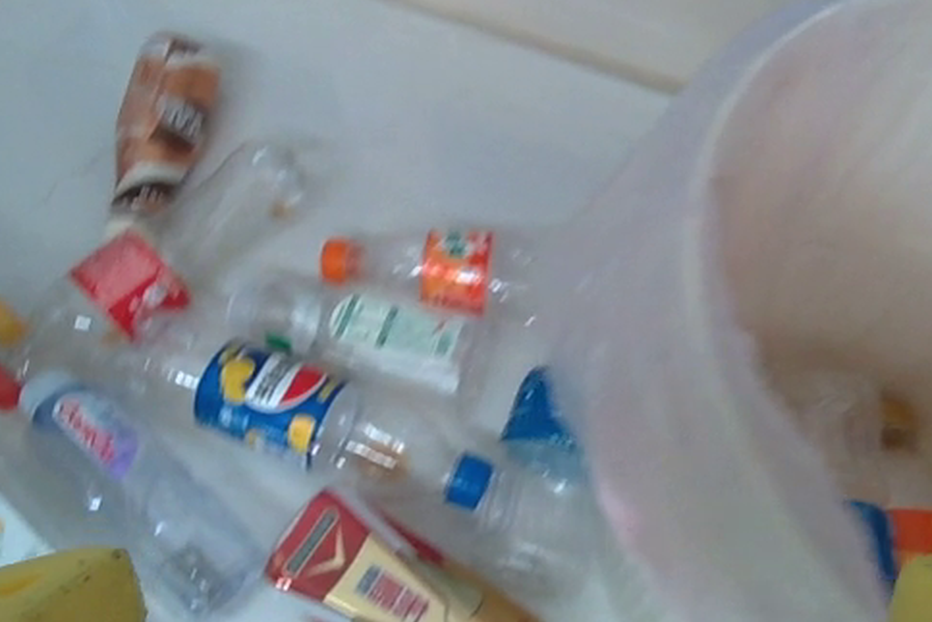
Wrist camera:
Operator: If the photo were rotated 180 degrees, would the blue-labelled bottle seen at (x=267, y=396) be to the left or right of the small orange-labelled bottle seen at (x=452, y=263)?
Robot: Right
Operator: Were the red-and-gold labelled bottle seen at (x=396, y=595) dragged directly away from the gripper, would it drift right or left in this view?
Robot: Left
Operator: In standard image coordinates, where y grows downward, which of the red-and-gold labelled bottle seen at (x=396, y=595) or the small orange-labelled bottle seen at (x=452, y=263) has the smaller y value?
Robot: The small orange-labelled bottle
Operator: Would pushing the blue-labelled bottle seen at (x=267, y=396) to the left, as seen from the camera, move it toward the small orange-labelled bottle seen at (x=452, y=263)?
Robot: No
